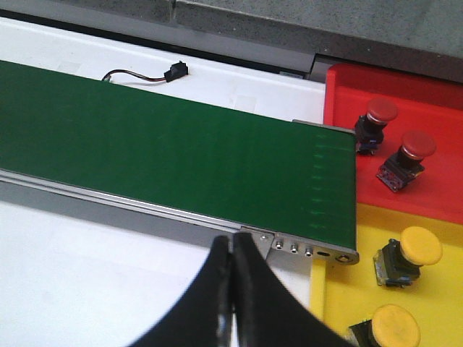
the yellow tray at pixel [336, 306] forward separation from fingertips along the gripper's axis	20cm
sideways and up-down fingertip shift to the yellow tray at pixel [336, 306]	right 11cm, down 19cm
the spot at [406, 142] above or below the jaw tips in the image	above
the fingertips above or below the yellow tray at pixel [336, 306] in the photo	above
